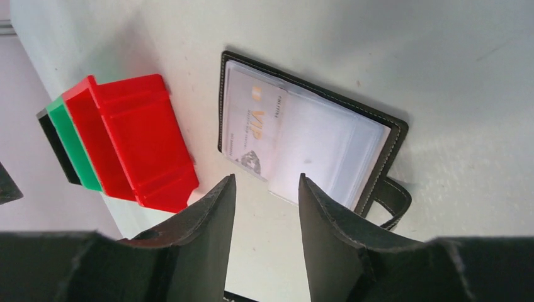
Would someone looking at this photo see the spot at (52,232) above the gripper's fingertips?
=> No.
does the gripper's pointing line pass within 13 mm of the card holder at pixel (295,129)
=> No.
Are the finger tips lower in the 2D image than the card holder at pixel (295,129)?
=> Yes.
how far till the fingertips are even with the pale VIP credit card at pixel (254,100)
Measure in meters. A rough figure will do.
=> 0.09 m forward.
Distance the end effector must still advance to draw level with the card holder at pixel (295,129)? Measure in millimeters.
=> Approximately 59 mm.
